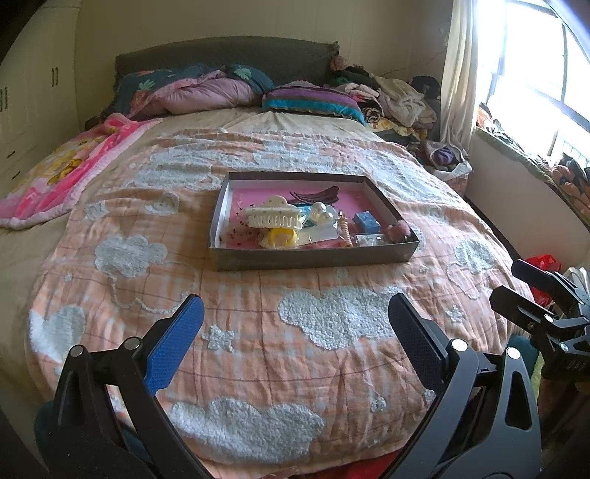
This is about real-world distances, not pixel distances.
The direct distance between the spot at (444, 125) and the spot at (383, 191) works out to 1642 millimetres.
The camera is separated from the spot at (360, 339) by 237 millimetres.
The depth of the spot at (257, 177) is 447 millimetres.
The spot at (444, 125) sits 1460 millimetres from the camera.
